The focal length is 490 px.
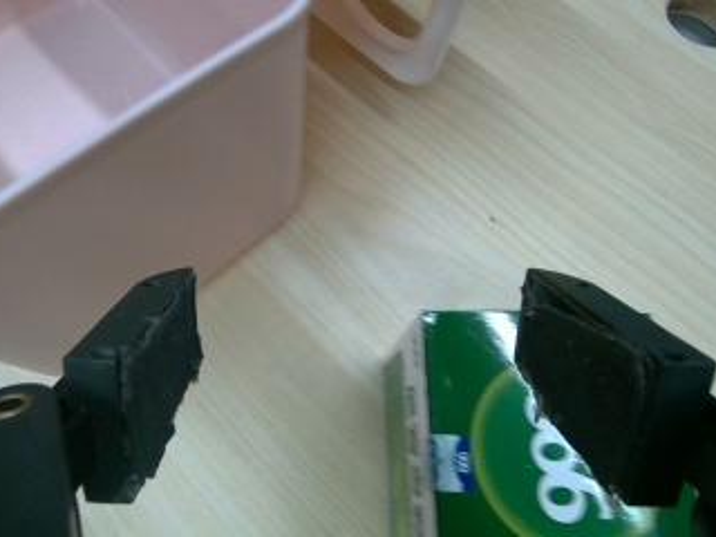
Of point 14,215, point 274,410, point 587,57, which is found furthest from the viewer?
point 587,57

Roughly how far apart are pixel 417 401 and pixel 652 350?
0.09 m

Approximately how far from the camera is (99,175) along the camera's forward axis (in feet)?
0.38

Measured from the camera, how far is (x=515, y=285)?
24.8cm

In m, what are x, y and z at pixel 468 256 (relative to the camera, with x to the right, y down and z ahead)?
(0.055, -0.006, 0.250)

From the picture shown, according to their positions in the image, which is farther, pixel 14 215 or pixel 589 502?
pixel 589 502

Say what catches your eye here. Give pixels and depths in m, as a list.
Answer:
- green carton (468, 446): 0.142 m

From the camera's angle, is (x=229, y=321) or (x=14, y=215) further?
(x=229, y=321)

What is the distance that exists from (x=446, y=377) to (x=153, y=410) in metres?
0.10

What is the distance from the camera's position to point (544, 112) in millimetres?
289

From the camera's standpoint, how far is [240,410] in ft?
0.69

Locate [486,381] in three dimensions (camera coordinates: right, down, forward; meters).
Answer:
(0.038, 0.034, 0.149)

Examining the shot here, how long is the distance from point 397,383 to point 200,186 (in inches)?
4.10

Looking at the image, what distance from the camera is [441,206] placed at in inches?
10.20

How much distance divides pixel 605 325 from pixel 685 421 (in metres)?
0.02

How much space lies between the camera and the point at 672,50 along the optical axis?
0.32m

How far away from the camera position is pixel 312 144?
265mm

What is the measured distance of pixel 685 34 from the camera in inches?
13.04
